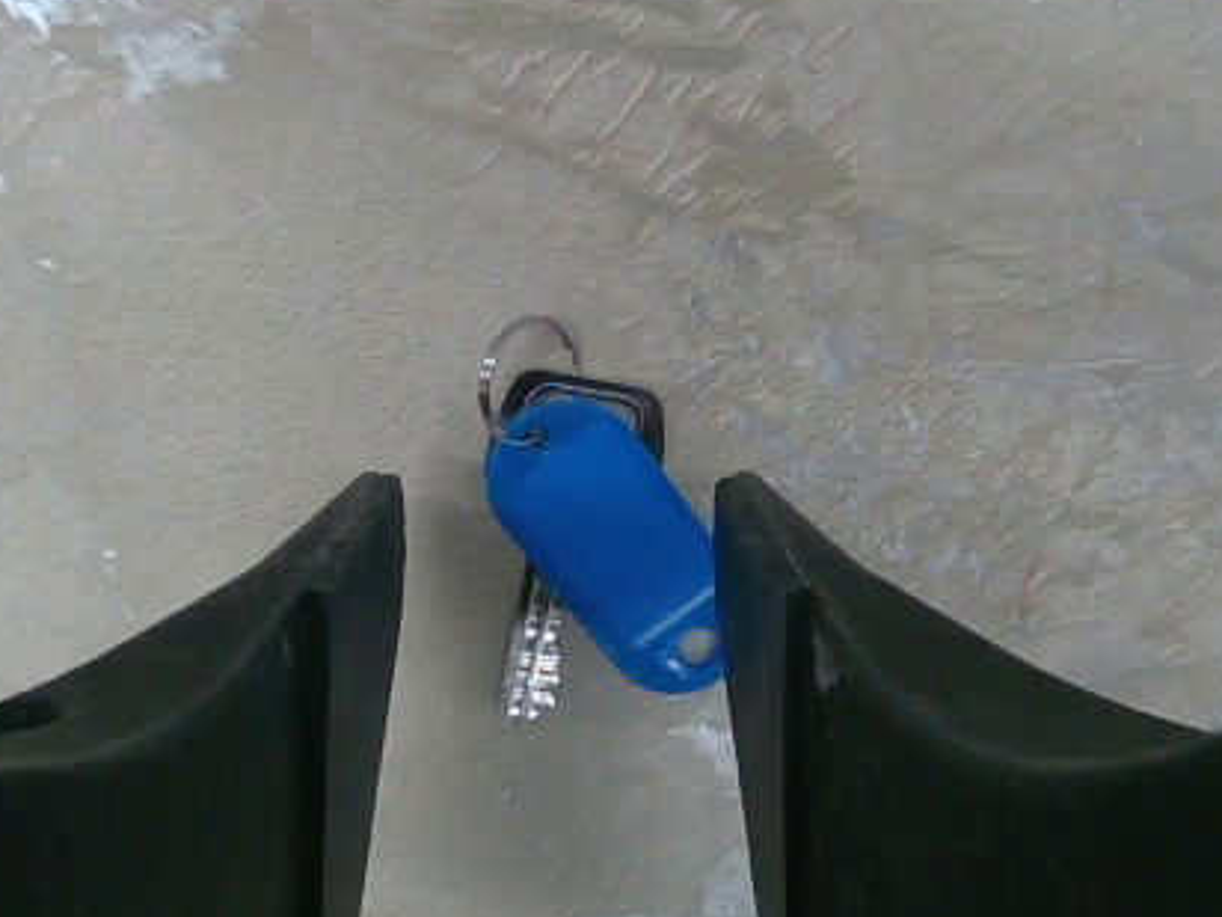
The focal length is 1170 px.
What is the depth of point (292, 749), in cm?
8.8
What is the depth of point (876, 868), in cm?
7.3
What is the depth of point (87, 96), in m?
0.15
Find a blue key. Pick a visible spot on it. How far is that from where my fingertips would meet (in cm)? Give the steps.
Where the fingertips would meet: at (559, 498), depth: about 15.0 cm
Blue key: at (585, 500), depth: about 15.7 cm
Ahead = object depth - fingertip depth = 15.7 - 15.0 = 0.7 cm
Right of the fingertips: about 0.3 cm
Down from the fingertips: about 0.1 cm
Distance = sqrt(ahead^2 + right^2 + down^2) = sqrt(0.7^2 + 0.3^2 + 0.1^2) = 0.8 cm
